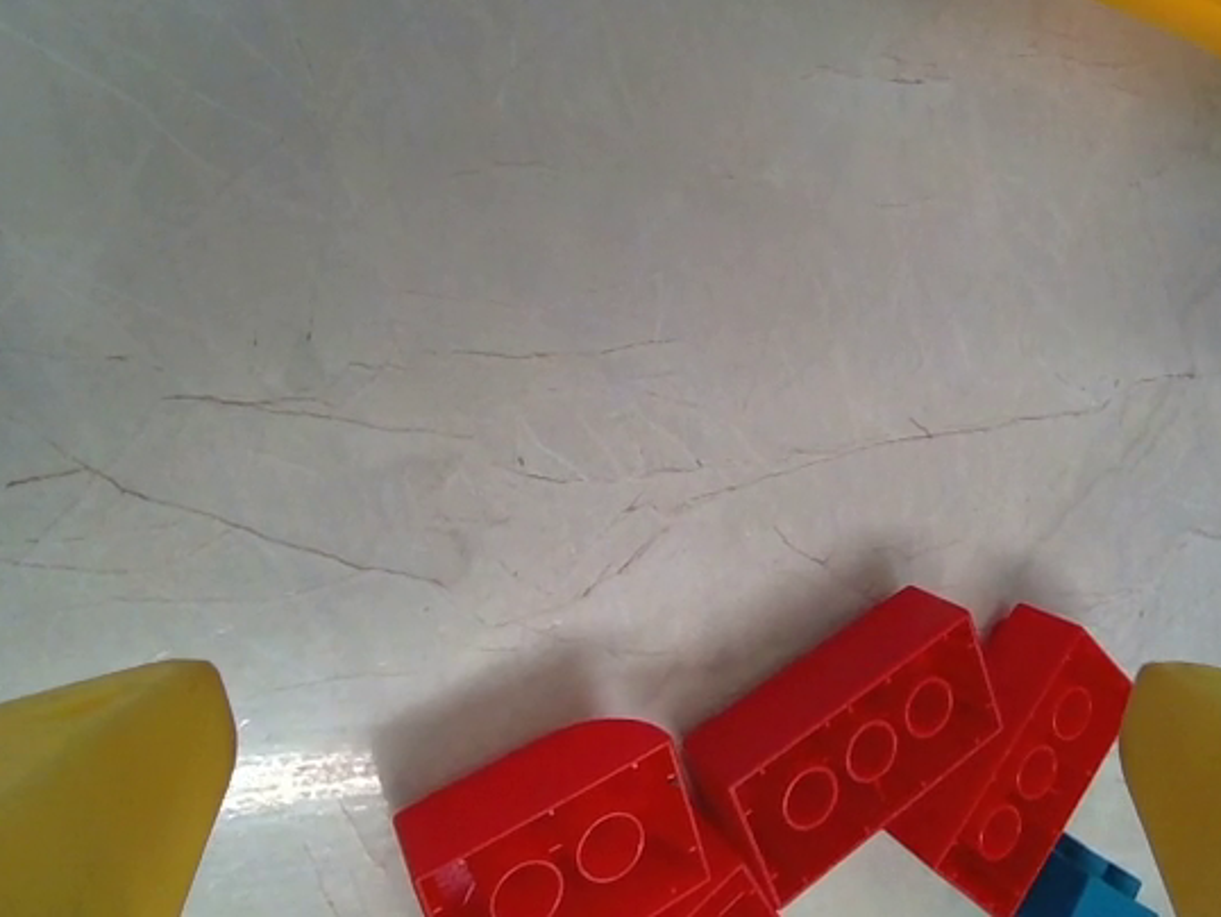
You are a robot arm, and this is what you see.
(1) Do you know how wide the small red lego near 815,759 is? Use centimeters.
Solution: 3.6 centimetres
(2) Could you work out the distance between the long red lego near 988,827 and the small red lego near 815,759? Use centimeters.
Solution: 5.3 centimetres
(3) Actual length of the small red lego near 815,759, please. Use centimeters.
Solution: 6.5 centimetres
